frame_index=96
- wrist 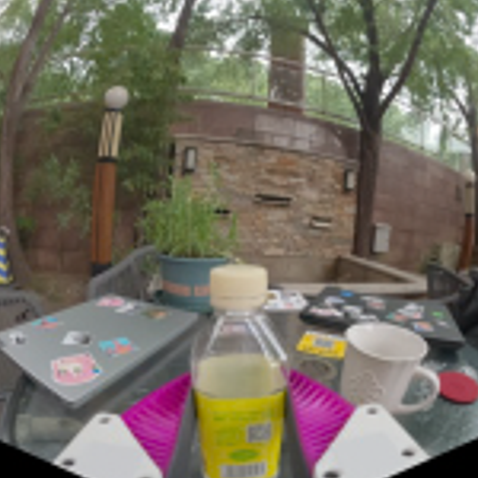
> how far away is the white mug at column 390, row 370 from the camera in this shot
0.20 m.
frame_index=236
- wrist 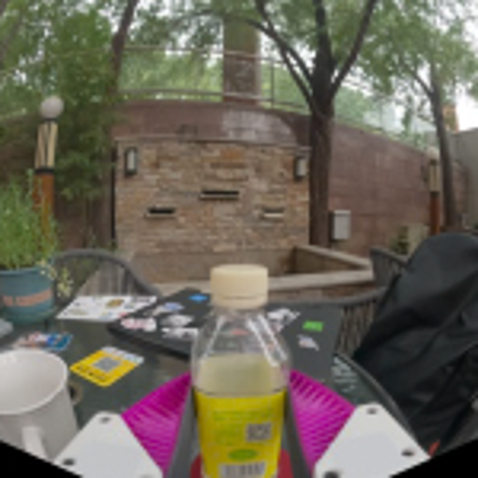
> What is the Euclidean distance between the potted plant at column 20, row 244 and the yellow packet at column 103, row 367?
0.37 m.
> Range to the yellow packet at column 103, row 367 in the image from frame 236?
0.29 m.
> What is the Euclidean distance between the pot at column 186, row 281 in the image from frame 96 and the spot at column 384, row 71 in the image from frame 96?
4.60 m.
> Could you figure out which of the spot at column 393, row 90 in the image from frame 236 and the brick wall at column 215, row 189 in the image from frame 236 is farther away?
The spot at column 393, row 90 in the image from frame 236.
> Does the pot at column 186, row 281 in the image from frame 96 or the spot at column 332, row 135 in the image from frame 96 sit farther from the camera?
The spot at column 332, row 135 in the image from frame 96.
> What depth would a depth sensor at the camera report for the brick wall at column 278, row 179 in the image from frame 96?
3.52 m.
